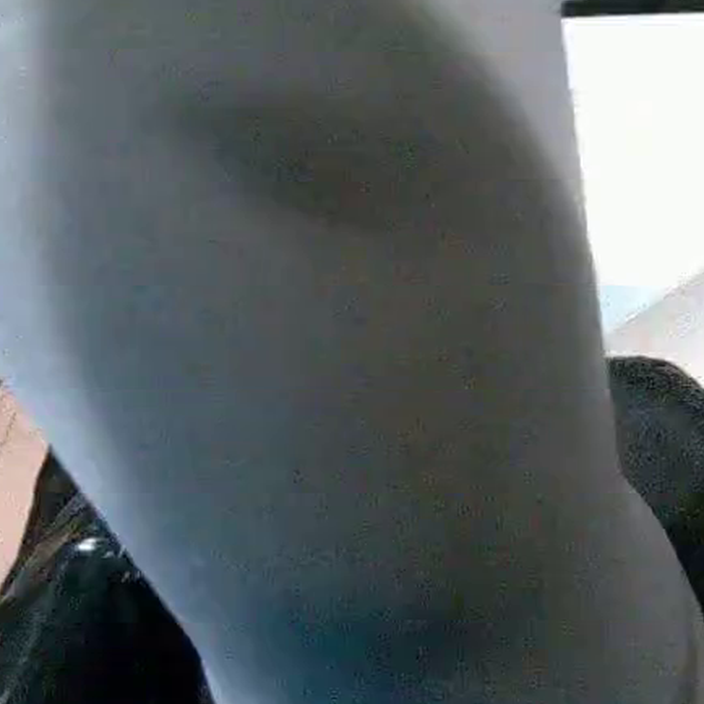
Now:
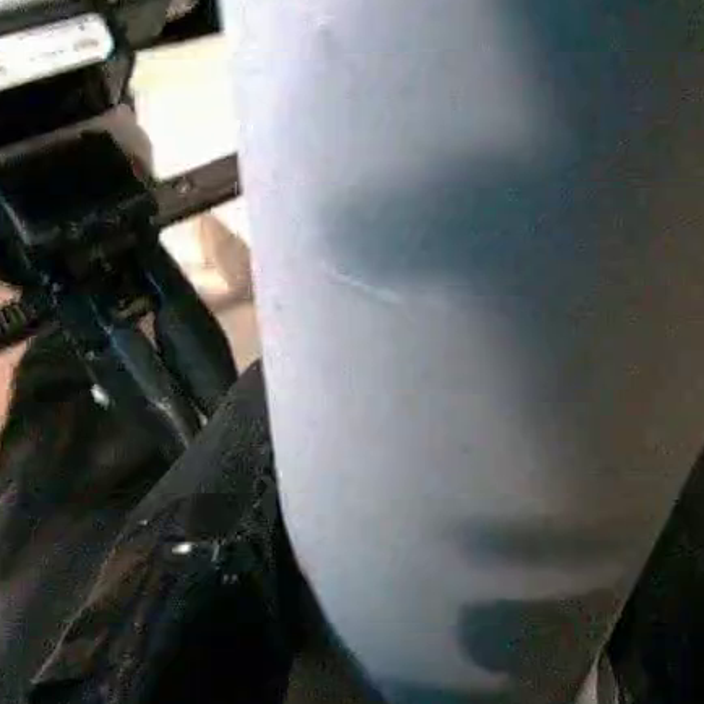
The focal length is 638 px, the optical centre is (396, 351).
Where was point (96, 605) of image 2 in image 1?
on the gripper
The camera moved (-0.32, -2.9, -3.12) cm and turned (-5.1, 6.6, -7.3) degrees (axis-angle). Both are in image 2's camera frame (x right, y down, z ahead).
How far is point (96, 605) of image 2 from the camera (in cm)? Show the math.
Match in image 1: it moves with the camera, so can't triangulate
Depth by eye ≈ 6.0 cm
